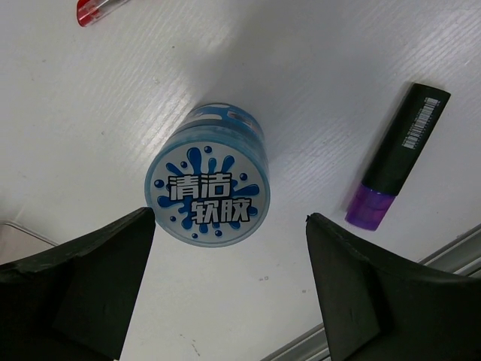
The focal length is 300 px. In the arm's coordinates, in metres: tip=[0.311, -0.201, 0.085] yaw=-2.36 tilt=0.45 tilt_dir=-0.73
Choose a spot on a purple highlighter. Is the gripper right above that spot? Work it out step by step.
Purple highlighter: at (425, 103)
Spot straight below the gripper: (228, 213)
Offset right in the picture ≈ 0.117 m
Offset up in the picture ≈ 0.047 m
Picture right, in the arm's axes = (cos(yaw), sin(yaw)) = (cos(-2.36), sin(-2.36)) = (-0.710, -0.704)
Picture up, in the arm's axes = (-sin(yaw), cos(yaw)) = (0.704, -0.710)
Move = offset right × picture right + offset up × picture up = 0.117 × (-0.710, -0.704) + 0.047 × (0.704, -0.710) = (-0.050, -0.116) m
New position = tip + move = (0.311, -0.201) + (-0.050, -0.116) = (0.261, -0.317) m
Length of the move = √((-0.050)² + (-0.116)²) = 0.126 m
Lined up (within 0.02 m)? 0.126 ≥ 0.02, so no
